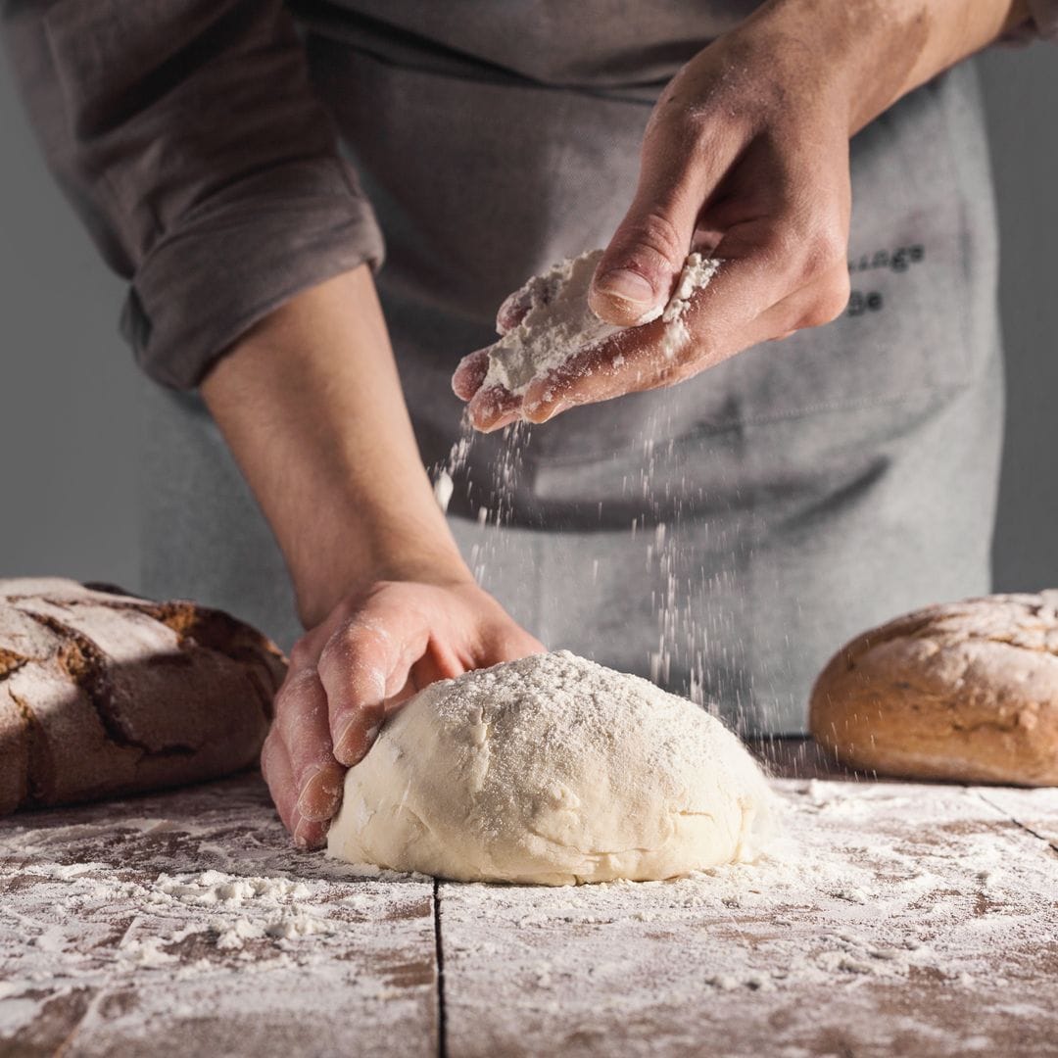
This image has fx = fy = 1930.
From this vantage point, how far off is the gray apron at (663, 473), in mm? 1159 millimeters
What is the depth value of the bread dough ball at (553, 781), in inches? 30.1 inches
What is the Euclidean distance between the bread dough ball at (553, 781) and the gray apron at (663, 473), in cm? 42.2 centimeters
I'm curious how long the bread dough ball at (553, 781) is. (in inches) 6.6 inches
